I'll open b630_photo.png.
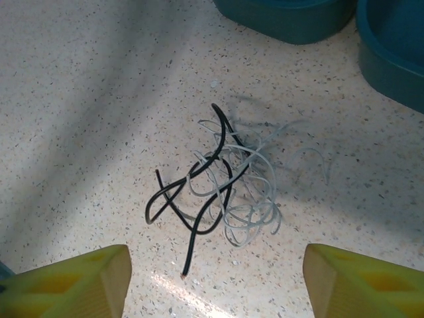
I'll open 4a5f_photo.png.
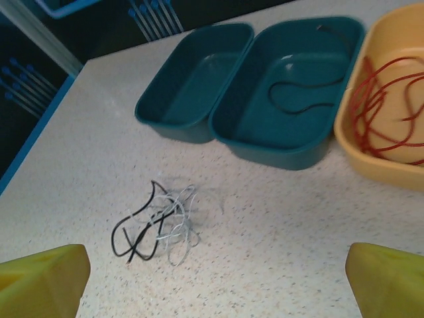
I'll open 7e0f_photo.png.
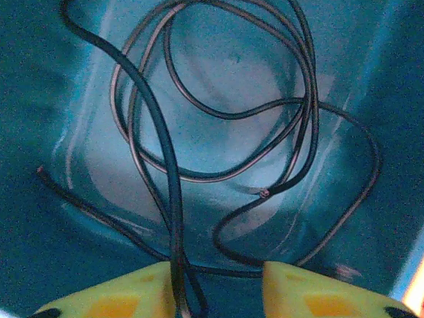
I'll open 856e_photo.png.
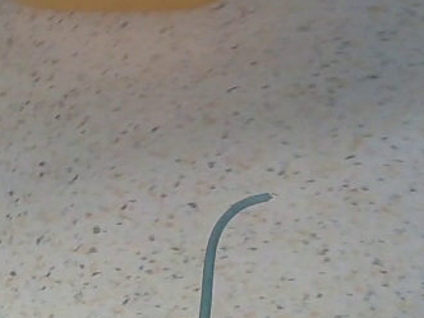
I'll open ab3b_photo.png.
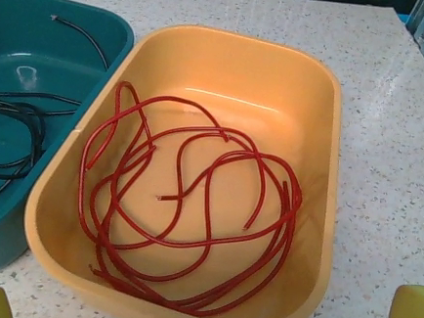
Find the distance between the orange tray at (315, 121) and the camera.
31.6 centimetres

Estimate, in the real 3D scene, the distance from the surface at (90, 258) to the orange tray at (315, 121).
20.2 centimetres

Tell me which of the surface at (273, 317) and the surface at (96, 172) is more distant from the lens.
The surface at (96, 172)

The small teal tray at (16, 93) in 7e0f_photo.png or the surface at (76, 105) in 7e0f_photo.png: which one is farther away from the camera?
The surface at (76, 105) in 7e0f_photo.png

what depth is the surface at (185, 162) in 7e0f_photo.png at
15.5 centimetres

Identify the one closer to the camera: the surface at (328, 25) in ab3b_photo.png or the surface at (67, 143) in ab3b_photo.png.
The surface at (67, 143) in ab3b_photo.png

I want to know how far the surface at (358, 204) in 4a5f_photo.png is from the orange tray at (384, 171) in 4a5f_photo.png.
5.7 centimetres

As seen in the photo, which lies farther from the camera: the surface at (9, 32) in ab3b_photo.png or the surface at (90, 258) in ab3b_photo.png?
The surface at (9, 32) in ab3b_photo.png

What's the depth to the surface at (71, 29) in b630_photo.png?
36.4 centimetres

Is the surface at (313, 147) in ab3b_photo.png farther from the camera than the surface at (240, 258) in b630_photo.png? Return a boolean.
True

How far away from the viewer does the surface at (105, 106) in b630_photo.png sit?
31.2 centimetres

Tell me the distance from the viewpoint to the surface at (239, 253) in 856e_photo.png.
25.4 centimetres

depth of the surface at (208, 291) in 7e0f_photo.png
14.6 centimetres

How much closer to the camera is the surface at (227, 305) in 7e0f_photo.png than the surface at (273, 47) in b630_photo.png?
11.6 centimetres

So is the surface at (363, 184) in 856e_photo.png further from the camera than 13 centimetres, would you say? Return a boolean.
True

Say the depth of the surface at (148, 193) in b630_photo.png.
26.7 centimetres

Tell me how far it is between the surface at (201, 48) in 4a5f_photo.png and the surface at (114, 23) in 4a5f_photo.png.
32.6 centimetres

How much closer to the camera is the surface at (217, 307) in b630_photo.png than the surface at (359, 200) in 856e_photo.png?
4.1 centimetres

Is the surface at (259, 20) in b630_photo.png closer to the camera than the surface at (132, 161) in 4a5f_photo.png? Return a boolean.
True

